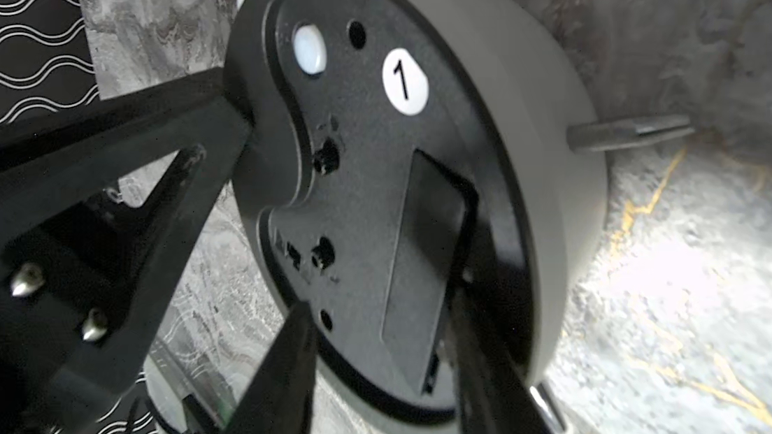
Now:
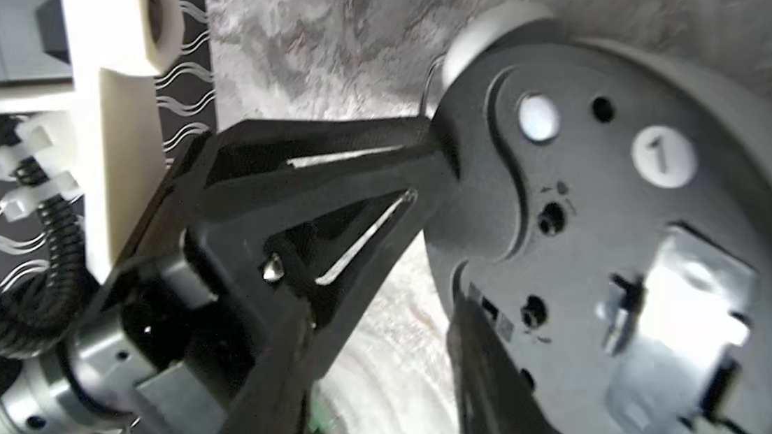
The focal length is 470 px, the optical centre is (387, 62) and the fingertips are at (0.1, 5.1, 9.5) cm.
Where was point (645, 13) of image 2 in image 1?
[536, 8]
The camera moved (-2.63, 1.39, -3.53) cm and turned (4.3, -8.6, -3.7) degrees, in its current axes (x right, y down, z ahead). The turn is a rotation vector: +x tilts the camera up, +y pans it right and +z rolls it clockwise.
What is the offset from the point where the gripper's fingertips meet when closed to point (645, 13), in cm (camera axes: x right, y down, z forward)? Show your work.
Match in image 1: (536, 8)
Lens distortion: small
Corrected for the turn = (536, 8) rotated by (-4.3, 8.6, 3.7) degrees = (619, 54)
Shift in y = 54 - 13 = 41 px
Pixels from centre = 54 - 62 = -8 px
Depth = (focal length · move down - pixels from centre · move ahead) / shift = (470 · 1.39 - (-8) · (-3.53)) / 41 = (653.3 - 28.24) / 41 = 625.06 / 41 = 15.2 cm
Right of the camera = (x - centre x) · depth / focal length = (645 - 387) · 15.2 / 470 = 8.3 cm
Down from the camera = (y - centre y) · depth / focal length = (13 - 62) · 15.2 / 470 = -1.6 cm
Offset = (right, down, depth) - fingertips = (8.3, -1.6, 15.2) - (0.1, 5.1, 9.5) = (8.2, -6.7, 5.7) cm
Would the fingertips close on that exact spot? no
